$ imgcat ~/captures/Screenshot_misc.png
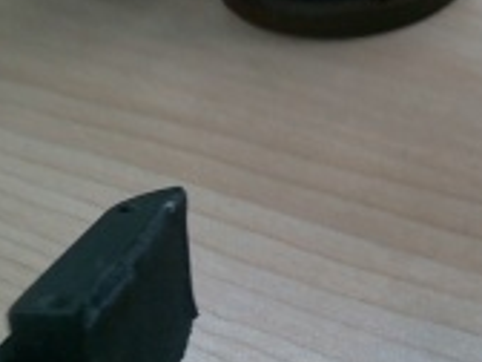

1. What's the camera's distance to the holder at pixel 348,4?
21.9 cm
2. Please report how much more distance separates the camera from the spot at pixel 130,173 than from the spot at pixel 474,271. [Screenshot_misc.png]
5.2 cm
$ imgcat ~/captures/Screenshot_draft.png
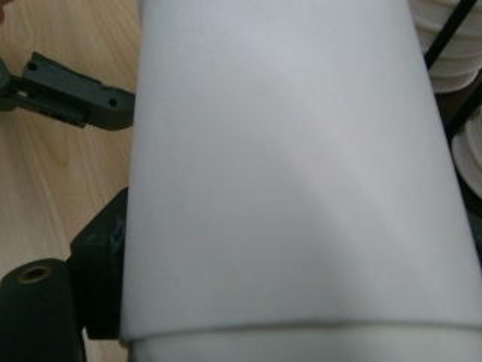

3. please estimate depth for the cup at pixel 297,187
6.0 cm
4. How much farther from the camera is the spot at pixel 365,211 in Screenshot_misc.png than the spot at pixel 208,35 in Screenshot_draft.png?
10.2 cm
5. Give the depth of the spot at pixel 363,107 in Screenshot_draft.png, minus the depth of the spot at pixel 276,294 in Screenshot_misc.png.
-9.6 cm
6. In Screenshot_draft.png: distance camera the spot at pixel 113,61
24.5 cm
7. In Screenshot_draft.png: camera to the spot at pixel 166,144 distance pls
7.0 cm
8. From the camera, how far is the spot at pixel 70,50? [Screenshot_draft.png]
25.2 cm
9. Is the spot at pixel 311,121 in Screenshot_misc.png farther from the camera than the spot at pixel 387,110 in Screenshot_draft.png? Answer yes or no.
Yes
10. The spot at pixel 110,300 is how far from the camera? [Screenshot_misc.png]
7.2 cm
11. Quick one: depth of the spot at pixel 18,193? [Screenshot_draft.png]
19.5 cm
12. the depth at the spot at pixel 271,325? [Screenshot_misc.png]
15.6 cm
